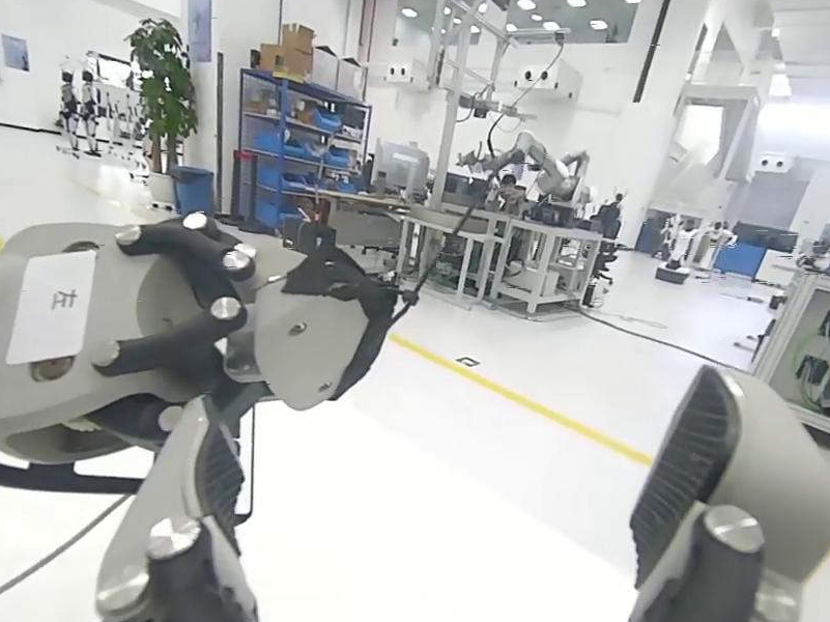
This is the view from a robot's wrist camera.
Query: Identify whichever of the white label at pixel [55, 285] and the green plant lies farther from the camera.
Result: The green plant.
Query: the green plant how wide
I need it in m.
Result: Approx. 0.49 metres.
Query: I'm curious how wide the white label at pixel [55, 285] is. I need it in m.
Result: Approx. 0.02 metres.
